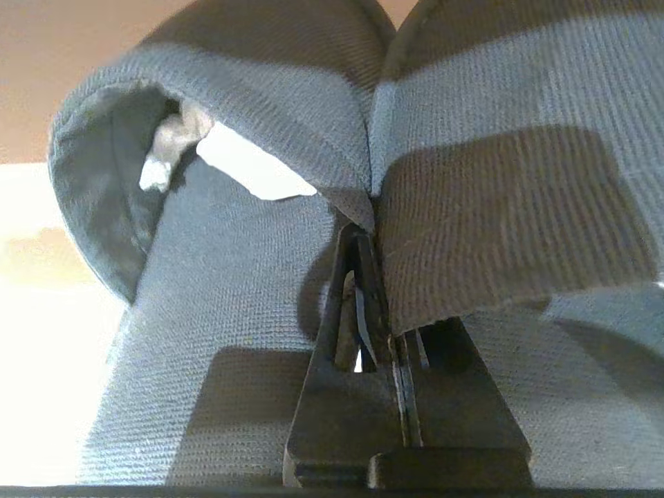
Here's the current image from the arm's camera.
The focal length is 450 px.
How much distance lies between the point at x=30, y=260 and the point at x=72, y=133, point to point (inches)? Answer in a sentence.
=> The point at x=30, y=260 and the point at x=72, y=133 sit about 7.1 inches from each other.
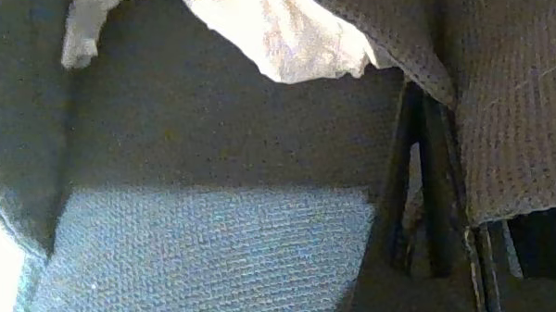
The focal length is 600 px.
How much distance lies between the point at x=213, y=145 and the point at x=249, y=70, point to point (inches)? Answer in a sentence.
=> The point at x=213, y=145 and the point at x=249, y=70 sit about 0.7 inches from each other.
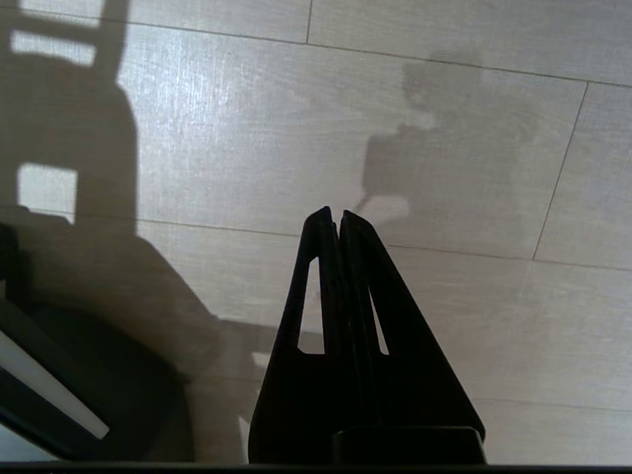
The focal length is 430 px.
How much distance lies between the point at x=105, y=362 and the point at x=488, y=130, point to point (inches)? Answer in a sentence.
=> The point at x=105, y=362 and the point at x=488, y=130 sit about 18.4 inches from each other.
